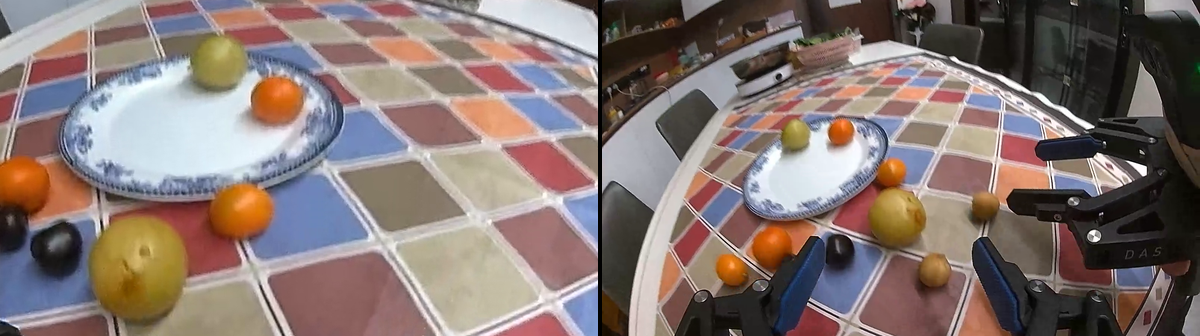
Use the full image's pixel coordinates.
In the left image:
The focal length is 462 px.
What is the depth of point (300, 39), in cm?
49.8
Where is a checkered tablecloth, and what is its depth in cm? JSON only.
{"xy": [456, 282], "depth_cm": 24.4}
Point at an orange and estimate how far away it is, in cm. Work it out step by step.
Location: (277, 99)
Edge pixels: (249, 100), (306, 100)
Size in the image = 306 − 249 = 57 px
Physical size ≈ 4.2 cm
Depth = focal length × physical size / size in the image = 462 × 4.2 / 57 = 34.0 cm
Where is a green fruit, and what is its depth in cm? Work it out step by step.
Location: (219, 62)
Edge pixels: (189, 63), (248, 63)
Size in the image = 248 − 189 = 59 px
Physical size ≈ 5.0 cm
Depth = focal length × physical size / size in the image = 462 × 5.0 / 59 = 39.2 cm
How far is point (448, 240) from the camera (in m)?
0.27
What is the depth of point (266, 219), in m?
0.26
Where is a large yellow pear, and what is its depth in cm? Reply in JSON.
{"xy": [136, 267], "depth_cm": 19.2}
